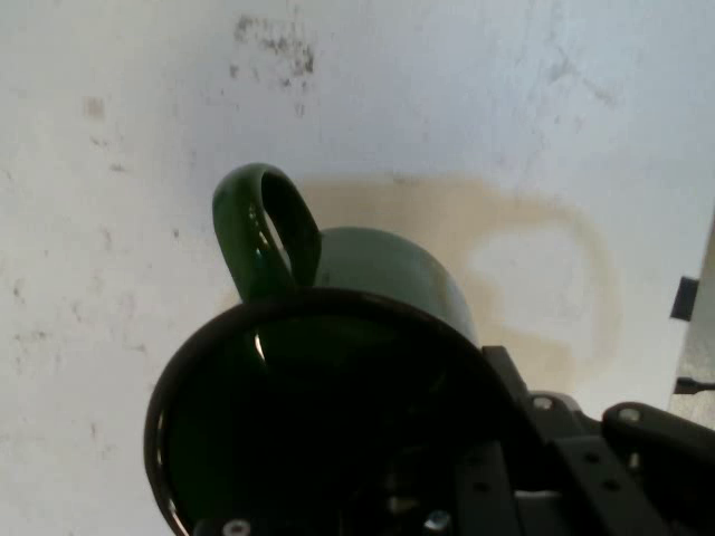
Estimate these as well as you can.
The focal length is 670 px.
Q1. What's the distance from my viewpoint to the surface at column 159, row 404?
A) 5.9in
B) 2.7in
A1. A

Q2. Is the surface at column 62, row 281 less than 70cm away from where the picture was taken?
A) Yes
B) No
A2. A

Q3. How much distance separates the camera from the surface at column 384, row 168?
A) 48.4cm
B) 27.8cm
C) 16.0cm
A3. B

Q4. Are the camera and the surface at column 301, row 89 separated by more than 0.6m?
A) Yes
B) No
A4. B

